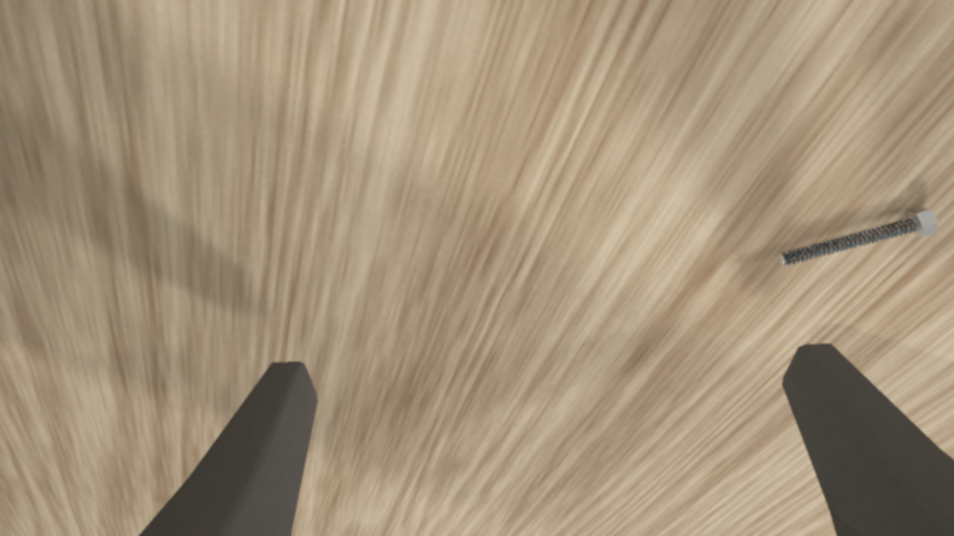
Relative to where the hand is now, is the bolt near [914, 223] left or right? Answer: right
For the fingertips, which is closer: pixel [946, 65] or pixel [19, 458]? Answer: pixel [946, 65]
What's the distance from my viewpoint to the bolt near [914, 223], in cm? Answer: 11
How far does pixel [912, 236] lie from the point of view of this shot, in cm? Answer: 11
how much to nudge the hand left or right for pixel [912, 236]
(in cm) Positive means right. Answer: 7
